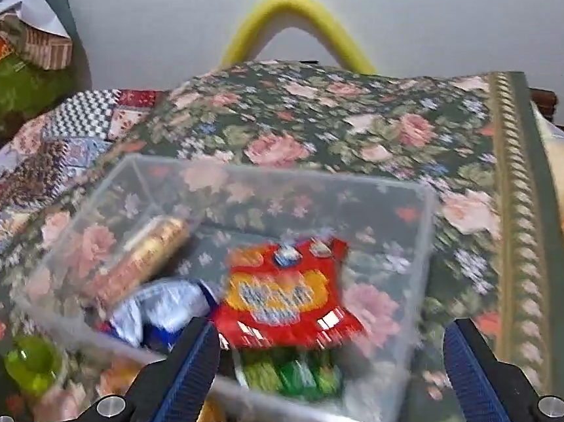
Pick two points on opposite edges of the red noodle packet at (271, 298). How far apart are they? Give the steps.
Physical span ~ 7.1 cm
Endpoints: (221, 304), (341, 290)
Span in the image = sqrt((341 - 221)**2 + (304 - 290)**2) = 121 px
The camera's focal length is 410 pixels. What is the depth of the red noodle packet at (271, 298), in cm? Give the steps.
Depth = focal length * physical span / span in the image = 410 * 7.1 / 121 = 24.1 cm
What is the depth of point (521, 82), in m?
0.512
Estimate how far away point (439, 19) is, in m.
1.193
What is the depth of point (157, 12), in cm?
124.4
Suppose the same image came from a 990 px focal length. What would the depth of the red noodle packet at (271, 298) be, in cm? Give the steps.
Depth = focal length * physical span / span in the image = 990 * 7.1 / 121 = 58.1 cm
